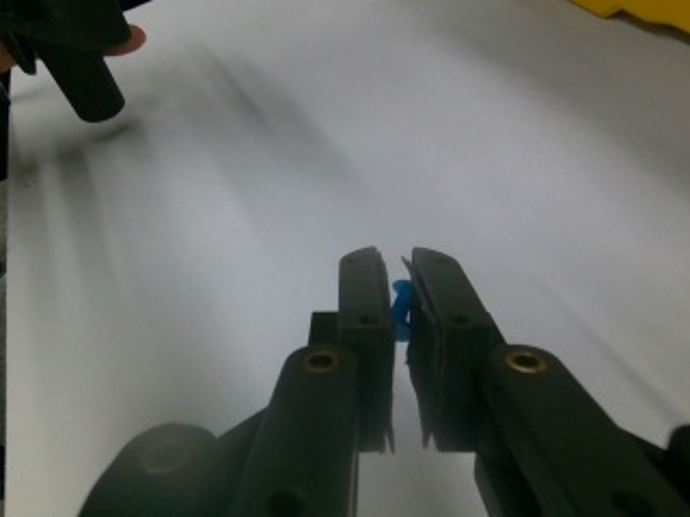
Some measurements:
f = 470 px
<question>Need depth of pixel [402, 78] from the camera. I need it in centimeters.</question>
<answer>22.7 centimeters.</answer>
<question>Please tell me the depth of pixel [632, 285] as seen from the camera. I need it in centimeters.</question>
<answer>14.5 centimeters.</answer>
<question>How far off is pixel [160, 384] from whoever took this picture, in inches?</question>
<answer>6.3 inches.</answer>
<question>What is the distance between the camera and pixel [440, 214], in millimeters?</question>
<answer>177 millimeters.</answer>
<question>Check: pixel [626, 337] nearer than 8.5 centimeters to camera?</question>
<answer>No.</answer>
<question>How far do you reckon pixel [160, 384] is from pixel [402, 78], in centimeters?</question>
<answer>17.2 centimeters.</answer>
